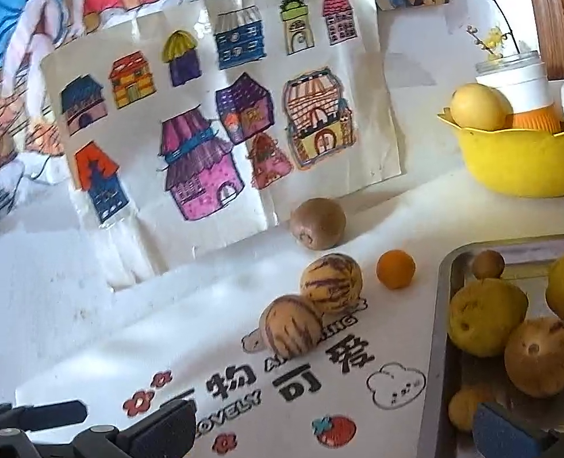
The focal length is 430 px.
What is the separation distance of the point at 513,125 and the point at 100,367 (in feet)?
1.634

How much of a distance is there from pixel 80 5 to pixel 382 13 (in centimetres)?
33.0

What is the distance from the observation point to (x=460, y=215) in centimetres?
44.3

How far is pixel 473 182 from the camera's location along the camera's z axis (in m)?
0.500

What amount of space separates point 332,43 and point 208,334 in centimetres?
33.1

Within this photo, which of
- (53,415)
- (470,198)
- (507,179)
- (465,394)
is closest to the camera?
(465,394)

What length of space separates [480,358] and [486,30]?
1.387ft

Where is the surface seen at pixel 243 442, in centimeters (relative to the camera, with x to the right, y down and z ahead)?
(-2.9, 14.4, 26.7)

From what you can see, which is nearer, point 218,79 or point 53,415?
point 53,415

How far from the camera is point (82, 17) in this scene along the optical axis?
0.347m

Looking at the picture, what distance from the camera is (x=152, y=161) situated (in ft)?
1.362

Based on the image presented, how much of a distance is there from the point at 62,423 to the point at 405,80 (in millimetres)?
508

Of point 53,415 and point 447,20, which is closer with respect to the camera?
point 53,415

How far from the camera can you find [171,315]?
1.451 ft

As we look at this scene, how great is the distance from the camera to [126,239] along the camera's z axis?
42.2 centimetres

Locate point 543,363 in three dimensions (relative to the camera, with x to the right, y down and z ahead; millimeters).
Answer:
(148, 73, 203)

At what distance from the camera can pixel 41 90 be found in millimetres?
354

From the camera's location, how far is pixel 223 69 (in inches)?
16.02

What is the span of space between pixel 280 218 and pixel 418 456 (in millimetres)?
314

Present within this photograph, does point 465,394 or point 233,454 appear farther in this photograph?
point 233,454

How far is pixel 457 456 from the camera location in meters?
0.205

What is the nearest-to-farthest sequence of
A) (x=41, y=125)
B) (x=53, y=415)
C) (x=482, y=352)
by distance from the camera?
1. (x=482, y=352)
2. (x=53, y=415)
3. (x=41, y=125)

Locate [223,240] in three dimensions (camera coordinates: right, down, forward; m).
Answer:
(-0.063, 0.011, 0.457)
